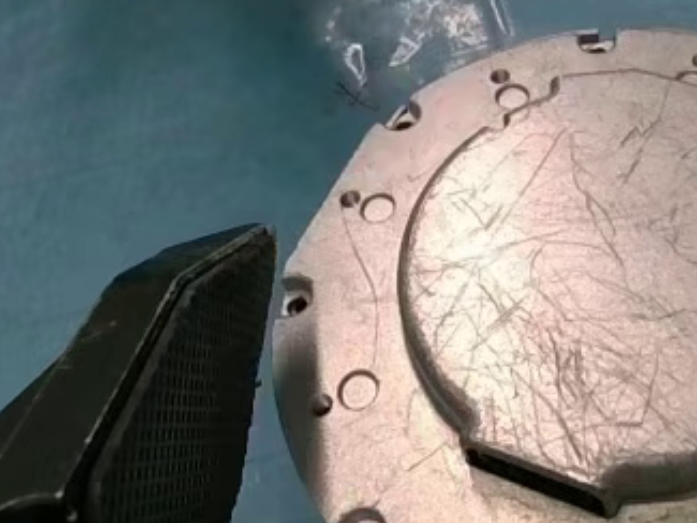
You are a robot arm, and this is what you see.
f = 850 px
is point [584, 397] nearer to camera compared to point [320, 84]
yes
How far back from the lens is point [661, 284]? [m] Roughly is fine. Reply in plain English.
The depth of point [661, 284] is 0.09 meters.
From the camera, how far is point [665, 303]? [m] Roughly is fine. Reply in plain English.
From where the picture was taken, point [665, 303] is about 0.09 meters away.
